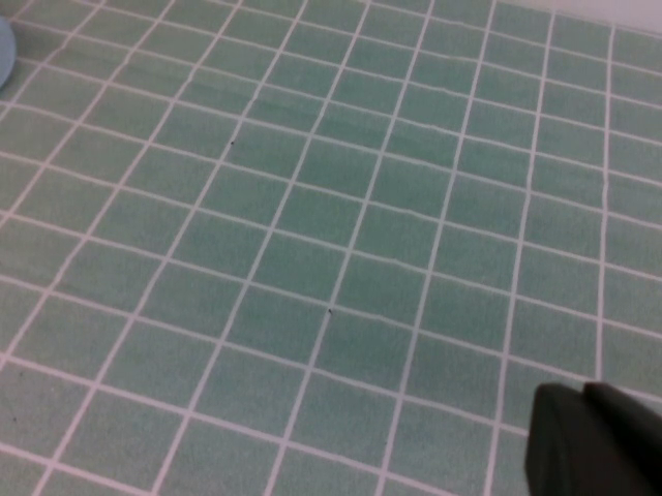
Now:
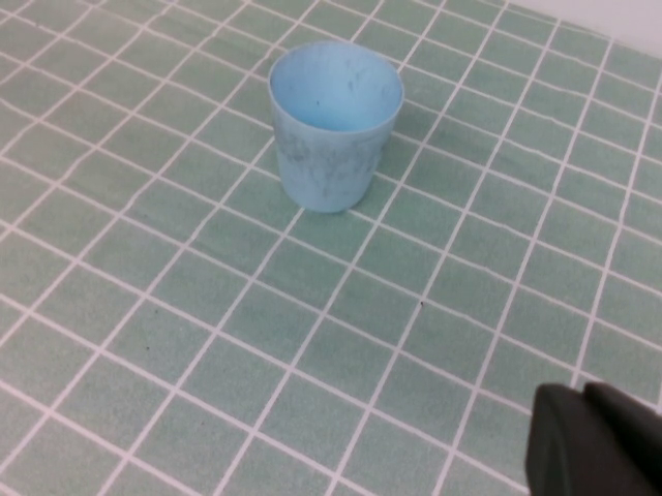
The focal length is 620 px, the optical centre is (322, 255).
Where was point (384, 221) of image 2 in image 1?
[278, 226]
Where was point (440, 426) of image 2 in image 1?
[365, 447]
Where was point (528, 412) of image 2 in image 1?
[459, 413]
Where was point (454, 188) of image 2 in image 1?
[350, 178]
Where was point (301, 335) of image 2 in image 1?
[197, 371]
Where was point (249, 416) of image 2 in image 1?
[145, 479]
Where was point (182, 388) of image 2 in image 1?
[61, 460]
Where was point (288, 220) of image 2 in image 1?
[169, 242]
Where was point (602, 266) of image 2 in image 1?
[516, 238]
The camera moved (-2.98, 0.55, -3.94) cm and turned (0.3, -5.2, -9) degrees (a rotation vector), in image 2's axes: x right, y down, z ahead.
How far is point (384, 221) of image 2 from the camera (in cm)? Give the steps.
Same point in image 1: (278, 226)
Lens distortion: small
Corrected for the turn = (278, 226) rotated by (-0.3, 5.2, 9) degrees = (339, 227)
Shift in x = 339 − 384 = -45 px
Pixels from centre = 339 − 322 = 17 px
Depth = (focal length × move right − pixels from centre × move ahead) ÷ shift = (620 × (-2.98) − 17 × (-3.94)) ÷ (-45) = (-1847.6 − (-66.98)) ÷ (-45) = -1780.62 ÷ (-45) = 39.6 cm
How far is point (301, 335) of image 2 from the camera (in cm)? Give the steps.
Same point in image 1: (197, 371)
Lens distortion: small
Corrected for the turn = (197, 371) rotated by (-0.3, 5.2, 9) degrees = (238, 356)
Shift in x = 238 − 301 = -63 px
Pixels from centre = 238 − 322 = -84 px
Depth = (focal length × move right − pixels from centre × move ahead) ÷ shift = (620 × (-2.98) − (-84) × (-3.94)) ÷ (-63) = (-1847.6 − 330.96) ÷ (-63) = -2178.56 ÷ (-63) = 34.6 cm
